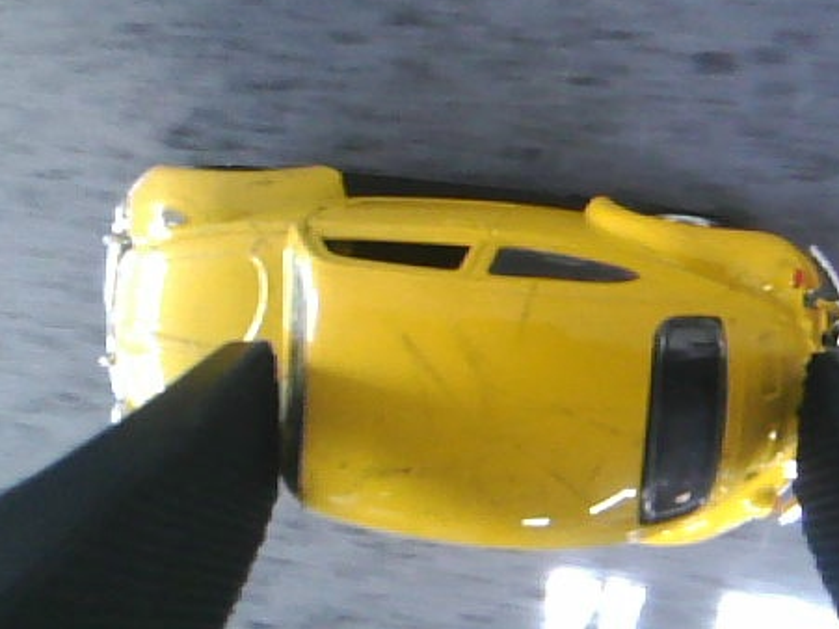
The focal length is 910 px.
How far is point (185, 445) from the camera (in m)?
0.088
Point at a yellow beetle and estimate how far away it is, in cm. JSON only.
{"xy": [510, 373], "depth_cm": 10.7}
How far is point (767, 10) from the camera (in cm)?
13.5
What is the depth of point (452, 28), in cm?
14.4
